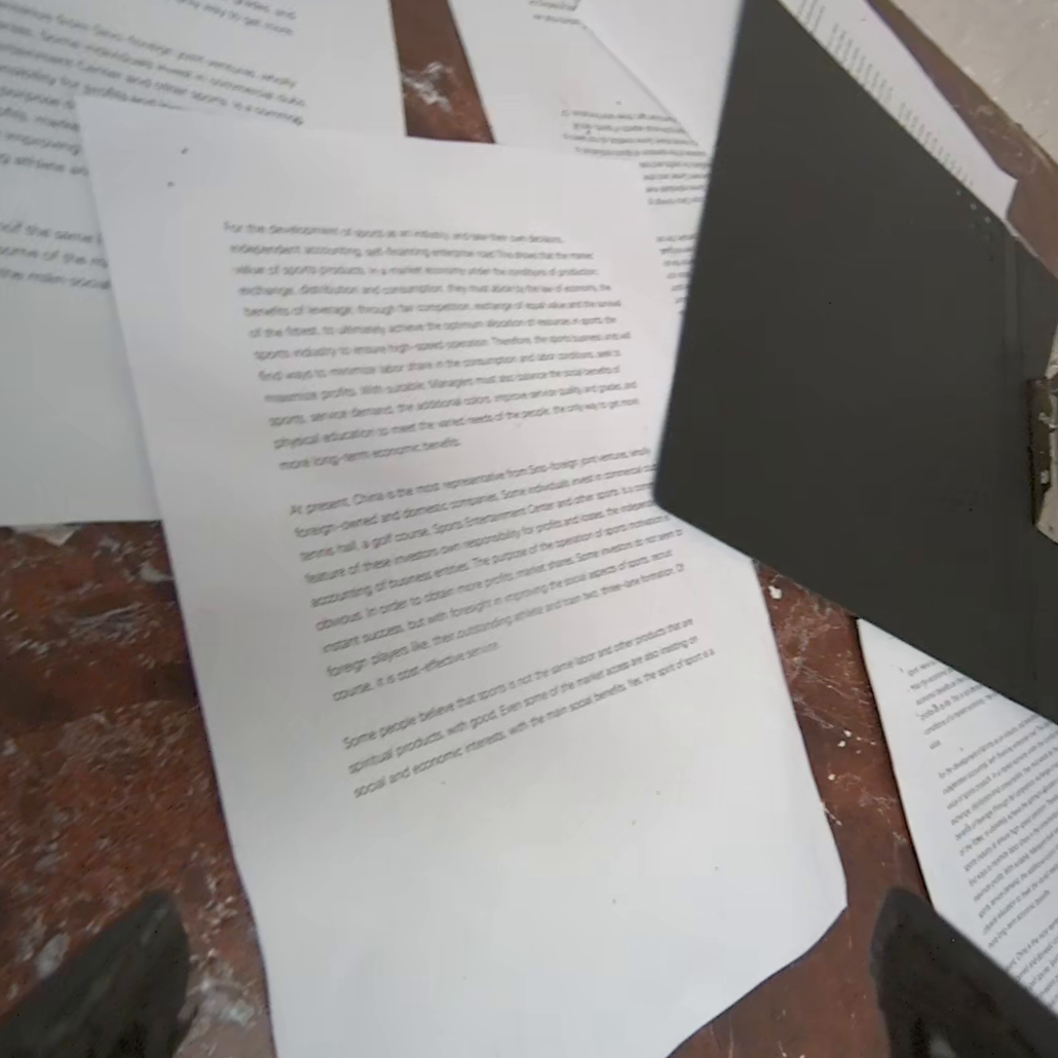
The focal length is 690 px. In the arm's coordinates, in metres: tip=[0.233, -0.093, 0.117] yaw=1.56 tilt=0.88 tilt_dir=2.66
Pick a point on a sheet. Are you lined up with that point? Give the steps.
Sheet: pixel (532, 837)
Spot straight below the gripper: (324, 851)
Error right in the image: about 0.063 m
Error up in the image: about 0.000 m
Image right, in the arm's axes = (cos(yaw), sin(yaw)) = (cos(1.56), sin(1.56)) = (0.011, 1.000)
Image up, in the arm's axes = (-sin(yaw), cos(yaw)) = (-1.000, 0.011)
Move = error right * image right + error up * image up = 0.063 * (0.011, 1.000) + 0.000 * (-1.000, 0.011) = (0.001, 0.063) m
Target = tip + move = (0.233, -0.093) + (0.001, 0.063) = (0.234, -0.030) m
Length of the move = sqrt(0.001^2 + 0.063^2) = 0.063 m
Lined up (within 0.02 m)? 0.063 >= 0.02, so no
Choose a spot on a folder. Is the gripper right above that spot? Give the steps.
Folder: pixel (922, 440)
Spot straight below the gripper: (324, 851)
Error right in the image: about 0.295 m
Error up in the image: about 0.170 m
Image right, in the arm's axes = (cos(yaw), sin(yaw)) = (cos(1.56), sin(1.56)) = (0.011, 1.000)
Image up, in the arm's axes = (-sin(yaw), cos(yaw)) = (-1.000, 0.011)
Move = error right * image right + error up * image up = 0.295 * (0.011, 1.000) + 0.170 * (-1.000, 0.011) = (-0.167, 0.297) m
Target = tip + move = (0.233, -0.093) + (-0.167, 0.297) = (0.066, 0.204) m
Length of the move = sqrt((-0.167)^2 + 0.297^2) = 0.341 m
Lined up (within 0.02 m)? 0.341 >= 0.02, so no
